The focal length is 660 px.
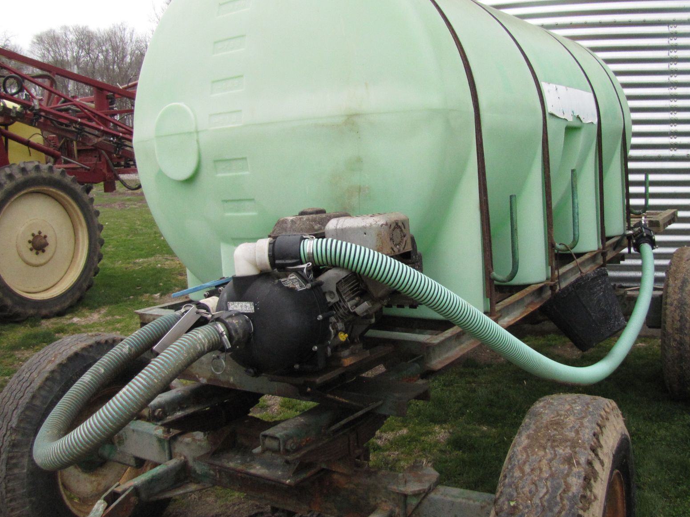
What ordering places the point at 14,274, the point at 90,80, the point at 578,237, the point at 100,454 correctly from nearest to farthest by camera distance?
1. the point at 100,454
2. the point at 578,237
3. the point at 14,274
4. the point at 90,80

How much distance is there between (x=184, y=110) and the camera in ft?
9.18

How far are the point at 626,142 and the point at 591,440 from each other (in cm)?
421

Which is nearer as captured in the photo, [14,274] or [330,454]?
[330,454]

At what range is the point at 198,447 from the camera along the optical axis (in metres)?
2.73

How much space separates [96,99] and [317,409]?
8280 millimetres

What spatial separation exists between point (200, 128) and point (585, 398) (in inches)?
72.3

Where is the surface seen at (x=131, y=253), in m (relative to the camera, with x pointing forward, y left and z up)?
(11.67, 3.72, 0.09)

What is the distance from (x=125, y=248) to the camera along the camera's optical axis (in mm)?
12178

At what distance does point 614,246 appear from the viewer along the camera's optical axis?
522cm

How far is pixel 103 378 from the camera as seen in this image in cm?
243

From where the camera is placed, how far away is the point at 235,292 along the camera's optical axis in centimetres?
220

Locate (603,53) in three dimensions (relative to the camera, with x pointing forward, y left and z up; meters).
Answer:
(6.68, -2.66, 2.12)

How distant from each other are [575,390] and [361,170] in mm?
3485

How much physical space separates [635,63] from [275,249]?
19.4 feet

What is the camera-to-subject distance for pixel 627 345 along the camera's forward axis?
3845mm

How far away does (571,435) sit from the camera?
2066mm

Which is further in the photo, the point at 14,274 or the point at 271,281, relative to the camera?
the point at 14,274

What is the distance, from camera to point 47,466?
2.25m

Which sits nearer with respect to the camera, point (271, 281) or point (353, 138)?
point (271, 281)

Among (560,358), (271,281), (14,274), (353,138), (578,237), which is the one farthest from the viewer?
(14,274)

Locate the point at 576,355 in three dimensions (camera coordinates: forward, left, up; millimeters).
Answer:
(6156, -2161, -907)

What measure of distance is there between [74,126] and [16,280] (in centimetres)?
217
